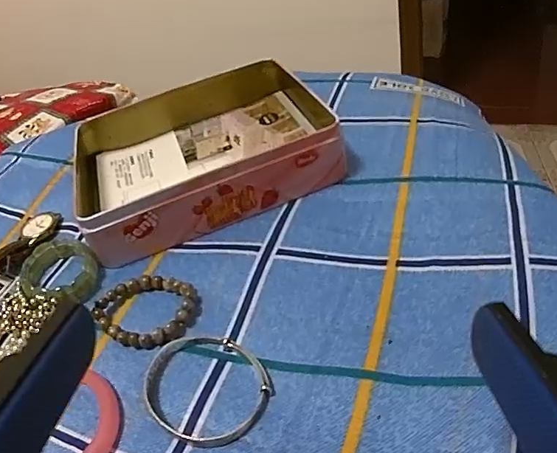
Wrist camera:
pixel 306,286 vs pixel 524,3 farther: pixel 524,3
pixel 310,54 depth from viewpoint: 1.4 m
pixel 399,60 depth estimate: 1.4 m
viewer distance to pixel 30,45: 1.6 m
